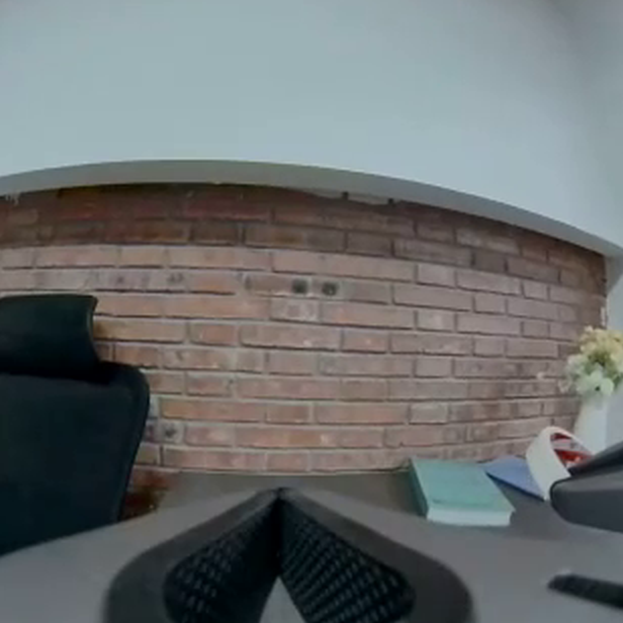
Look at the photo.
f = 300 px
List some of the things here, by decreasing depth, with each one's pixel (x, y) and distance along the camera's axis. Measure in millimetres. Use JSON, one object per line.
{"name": "blue book", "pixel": [512, 472], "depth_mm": 615}
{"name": "teal book", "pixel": [448, 492], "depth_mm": 520}

